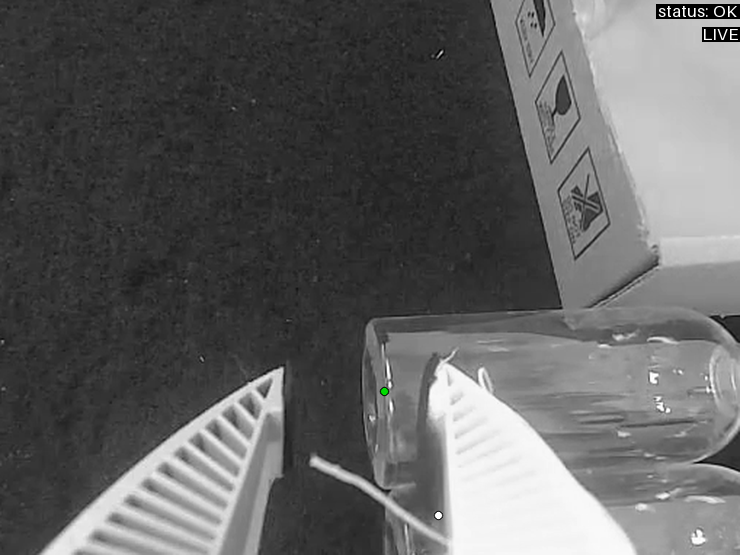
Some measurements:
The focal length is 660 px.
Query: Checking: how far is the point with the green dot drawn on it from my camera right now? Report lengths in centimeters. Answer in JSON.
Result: {"answer_cm": 15.4}
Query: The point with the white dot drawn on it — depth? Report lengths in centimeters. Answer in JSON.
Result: {"answer_cm": 10.5}
